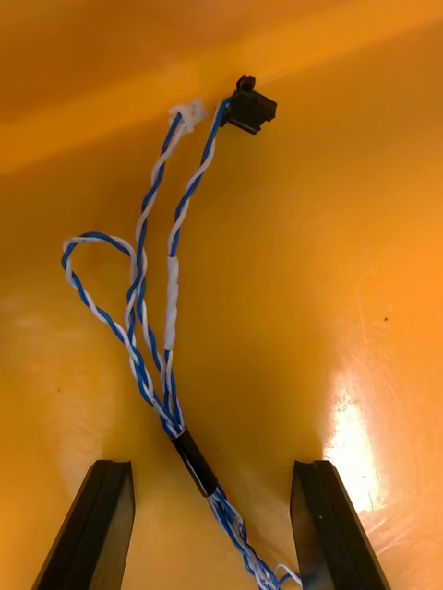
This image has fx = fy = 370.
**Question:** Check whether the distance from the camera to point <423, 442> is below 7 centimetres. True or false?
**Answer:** false

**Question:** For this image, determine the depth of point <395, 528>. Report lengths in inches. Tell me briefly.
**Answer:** Along the camera's viewing axis, point <395, 528> is 4.3 inches out.

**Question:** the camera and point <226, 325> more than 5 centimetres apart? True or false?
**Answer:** true

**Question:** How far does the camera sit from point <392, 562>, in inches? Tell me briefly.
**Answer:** From where the picture was taken, point <392, 562> is about 4.4 inches away.

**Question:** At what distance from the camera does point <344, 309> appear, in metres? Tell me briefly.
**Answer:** In camera coordinates, point <344, 309> has a depth of 0.094 metres.

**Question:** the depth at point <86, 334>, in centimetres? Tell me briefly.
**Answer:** From the lens, point <86, 334> is about 9.3 centimetres away.

